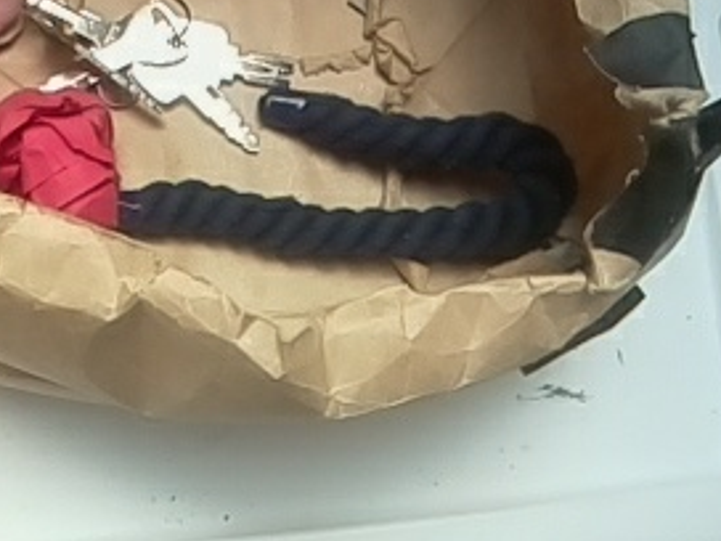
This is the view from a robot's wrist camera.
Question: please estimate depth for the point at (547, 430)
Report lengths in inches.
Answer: 12.5

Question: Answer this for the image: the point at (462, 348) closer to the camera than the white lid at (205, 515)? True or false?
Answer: True

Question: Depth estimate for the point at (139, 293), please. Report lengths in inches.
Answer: 7.4

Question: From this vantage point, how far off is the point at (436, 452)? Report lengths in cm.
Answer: 30.7

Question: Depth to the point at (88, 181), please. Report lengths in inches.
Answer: 10.7

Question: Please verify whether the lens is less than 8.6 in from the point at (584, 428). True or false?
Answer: False

